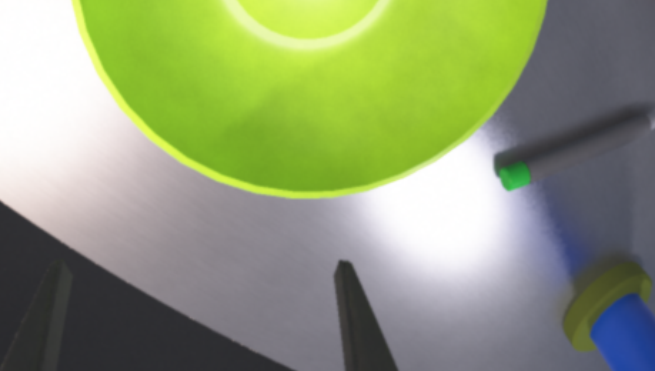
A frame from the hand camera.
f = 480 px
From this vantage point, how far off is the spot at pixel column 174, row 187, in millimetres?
The camera is 225 mm from the spot at pixel column 174, row 187.
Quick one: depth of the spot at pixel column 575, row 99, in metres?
Estimated at 0.251 m.
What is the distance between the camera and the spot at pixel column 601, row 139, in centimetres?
About 25.8 cm.
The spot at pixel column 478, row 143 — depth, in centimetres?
About 25.1 cm from the camera.
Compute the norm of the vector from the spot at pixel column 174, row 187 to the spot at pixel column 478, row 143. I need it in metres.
About 0.160 m apart.
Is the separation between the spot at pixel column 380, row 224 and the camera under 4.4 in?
no
